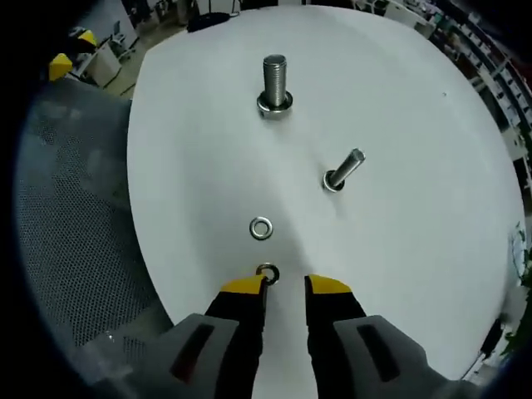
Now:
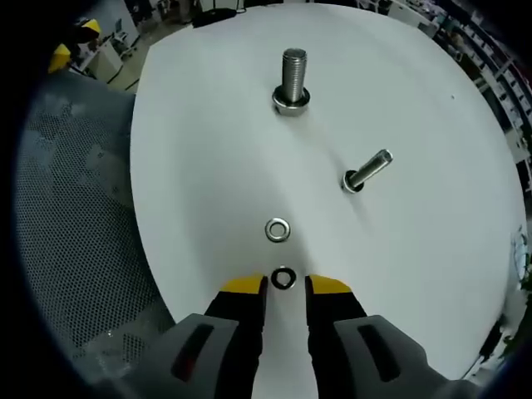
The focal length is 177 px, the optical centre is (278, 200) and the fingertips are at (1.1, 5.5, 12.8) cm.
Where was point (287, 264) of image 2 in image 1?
[271, 261]
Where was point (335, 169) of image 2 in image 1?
[316, 169]
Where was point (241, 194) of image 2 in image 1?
[228, 195]
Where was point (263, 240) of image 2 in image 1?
[248, 238]
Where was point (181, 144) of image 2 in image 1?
[174, 147]
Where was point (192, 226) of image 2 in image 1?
[184, 226]
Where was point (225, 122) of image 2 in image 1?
[214, 127]
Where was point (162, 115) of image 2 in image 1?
[157, 119]
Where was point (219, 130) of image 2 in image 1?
[208, 135]
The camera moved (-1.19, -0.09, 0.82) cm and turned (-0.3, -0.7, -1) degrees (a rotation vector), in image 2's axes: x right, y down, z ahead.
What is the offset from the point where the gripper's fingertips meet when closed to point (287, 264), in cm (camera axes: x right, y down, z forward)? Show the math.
In image 1: (271, 261)
Lens distortion: small
With the camera's turn undone = (271, 261) rotated by (0.3, 0.7, 1) degrees = (272, 260)
Parallax in x = 272 - 287 = -15 px
Pixels from centre = 272 - 278 = -6 px
Depth = (focal length * move right - pixels from centre * move ahead) / parallax = (177 * (-1.19) - (-6) * 0.82) / (-15) = (-210.63 - (-4.92)) / (-15) = -205.71 / (-15) = 13.7 cm
Right of the camera ~ 0.7 cm
Down from the camera ~ 5.2 cm
Offset = (right, down, depth) - fingertips = (0.7, 5.2, 13.7) - (1.1, 5.5, 12.8) = (-0.4, -0.3, 0.9) cm
If I closed now, would that point be between the fingertips? maybe
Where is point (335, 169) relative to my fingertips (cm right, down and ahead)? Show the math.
In image 1: (316, 169)
Lens distortion: too large to triangulate
Depth by eye ~ 14.6 cm
Right of the camera ~ 4.9 cm
Down from the camera ~ -2.7 cm
Offset = (right, down, depth) - fingertips = (4.9, -2.7, 14.6) - (1.1, 5.5, 12.8) = (3.8, -8.2, 1.8) cm
If I closed now, would that point be between the fingertips? no
